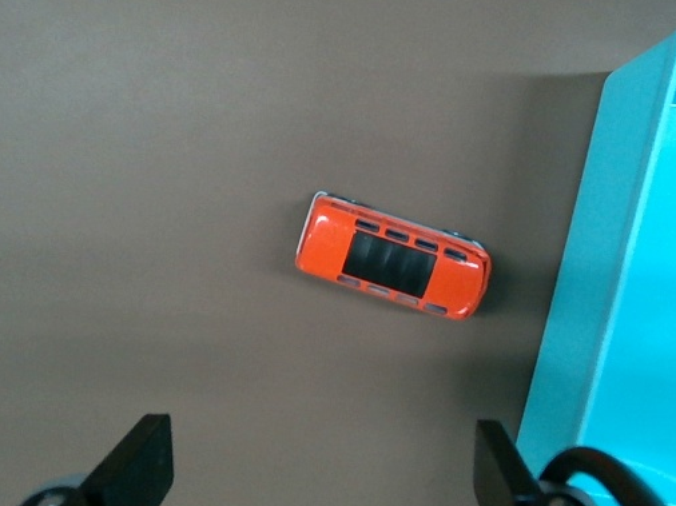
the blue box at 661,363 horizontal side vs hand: Right.
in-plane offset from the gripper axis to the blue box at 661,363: 225 mm to the right and 51 mm down.
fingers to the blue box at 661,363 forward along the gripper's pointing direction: 192 mm.
